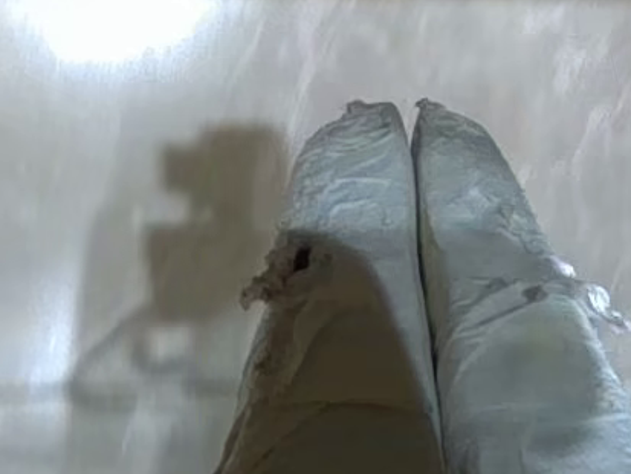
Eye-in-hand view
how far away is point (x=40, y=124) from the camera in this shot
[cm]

59.3 cm

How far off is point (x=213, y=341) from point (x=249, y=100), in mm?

156 mm

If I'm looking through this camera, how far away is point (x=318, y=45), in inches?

24.0 in

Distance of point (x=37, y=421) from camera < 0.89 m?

Yes

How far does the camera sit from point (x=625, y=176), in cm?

65.6 cm

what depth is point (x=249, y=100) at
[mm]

610 mm

